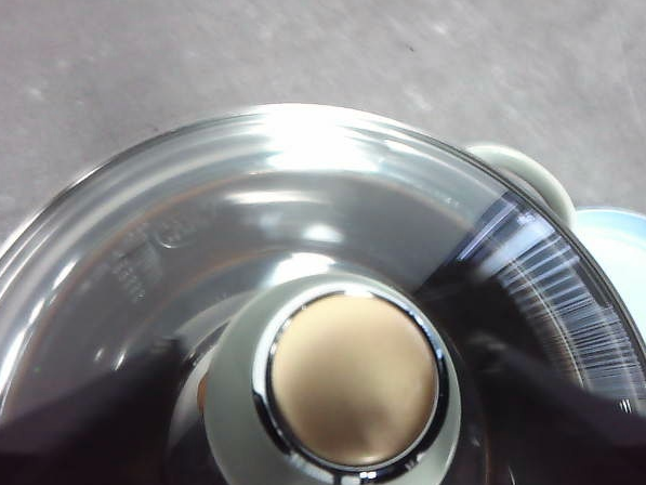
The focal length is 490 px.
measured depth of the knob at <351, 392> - 0.111 m
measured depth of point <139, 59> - 0.389 m
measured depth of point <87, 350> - 0.187 m
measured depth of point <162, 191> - 0.194 m
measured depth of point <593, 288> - 0.177 m
